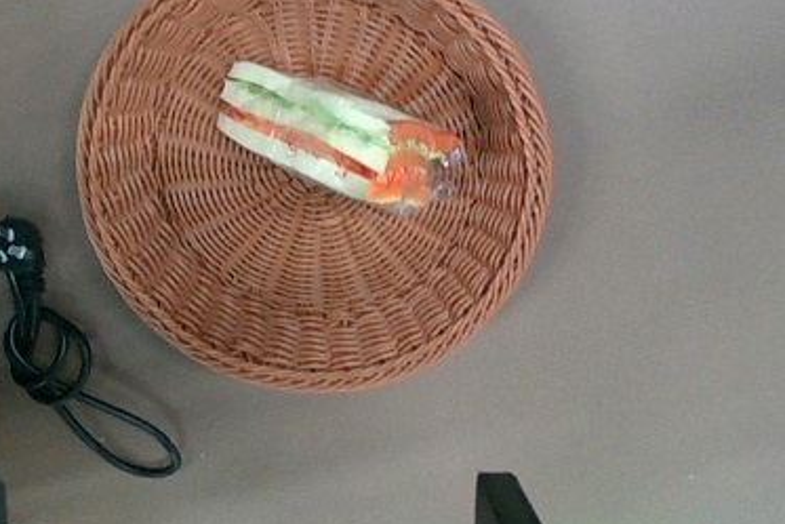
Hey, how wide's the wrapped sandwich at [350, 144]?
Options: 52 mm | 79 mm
52 mm

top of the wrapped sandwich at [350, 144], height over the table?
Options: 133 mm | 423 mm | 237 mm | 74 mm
133 mm

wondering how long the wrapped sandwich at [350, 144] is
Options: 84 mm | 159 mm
159 mm

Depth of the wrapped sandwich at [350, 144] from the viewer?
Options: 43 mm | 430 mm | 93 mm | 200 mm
430 mm

